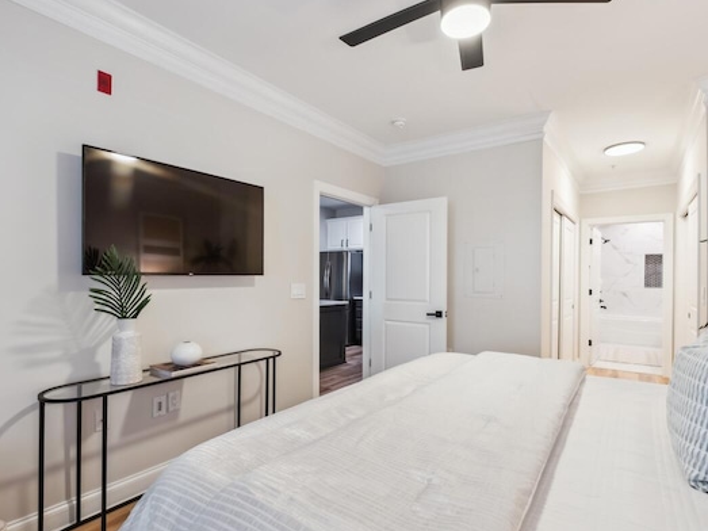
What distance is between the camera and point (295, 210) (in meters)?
3.15

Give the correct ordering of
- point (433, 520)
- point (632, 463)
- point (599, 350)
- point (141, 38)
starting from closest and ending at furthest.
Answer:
point (433, 520) < point (632, 463) < point (141, 38) < point (599, 350)

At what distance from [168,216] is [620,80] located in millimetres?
3041

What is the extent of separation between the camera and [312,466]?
1.06 metres

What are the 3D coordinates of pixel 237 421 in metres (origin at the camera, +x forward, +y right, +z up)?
(2.65, -0.79, -1.07)

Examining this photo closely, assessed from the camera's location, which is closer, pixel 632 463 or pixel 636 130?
pixel 632 463

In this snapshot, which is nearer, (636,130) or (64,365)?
(64,365)

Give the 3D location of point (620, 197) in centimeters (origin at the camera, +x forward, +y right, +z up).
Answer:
(497, 346, 88)

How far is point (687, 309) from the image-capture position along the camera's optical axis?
3.88 meters

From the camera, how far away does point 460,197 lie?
372cm

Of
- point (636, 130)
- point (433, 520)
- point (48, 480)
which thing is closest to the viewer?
point (433, 520)

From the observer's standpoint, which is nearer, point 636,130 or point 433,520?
point 433,520

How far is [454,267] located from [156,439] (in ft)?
9.07

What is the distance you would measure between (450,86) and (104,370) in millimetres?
2777

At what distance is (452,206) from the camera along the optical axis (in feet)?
12.4

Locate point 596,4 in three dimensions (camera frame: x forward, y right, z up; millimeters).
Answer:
(1922, 1202, 1287)

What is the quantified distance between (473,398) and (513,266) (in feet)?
6.93

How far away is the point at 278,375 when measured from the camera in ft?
9.72

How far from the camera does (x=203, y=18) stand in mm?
2105

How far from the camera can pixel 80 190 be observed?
6.39ft

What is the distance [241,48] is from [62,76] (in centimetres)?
94

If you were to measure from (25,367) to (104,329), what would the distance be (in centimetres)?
34

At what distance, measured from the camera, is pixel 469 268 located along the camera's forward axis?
3656mm
